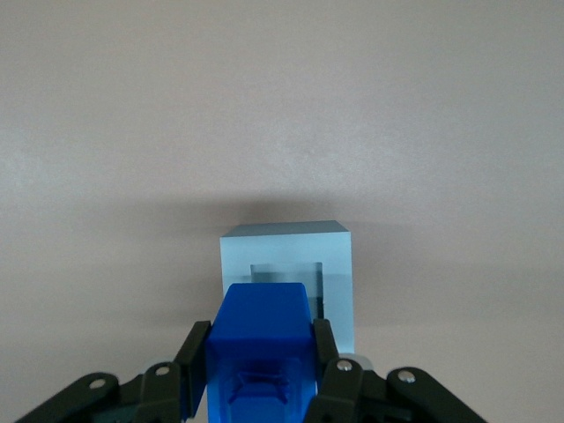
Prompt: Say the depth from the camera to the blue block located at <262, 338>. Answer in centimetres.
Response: 13.4cm

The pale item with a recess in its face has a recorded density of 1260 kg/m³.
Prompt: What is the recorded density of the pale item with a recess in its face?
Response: 1260 kg/m³

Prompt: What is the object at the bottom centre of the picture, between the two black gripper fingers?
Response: A dark blue block

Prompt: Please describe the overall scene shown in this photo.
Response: A black gripper at the bottom of the picture has a dark blue block between its fingers. Just beyond it is a pale blue block with a recess in its face. The rest of the view is a plain, light greyish surface with soft shadows.

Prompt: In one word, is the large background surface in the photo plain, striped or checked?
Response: Plain

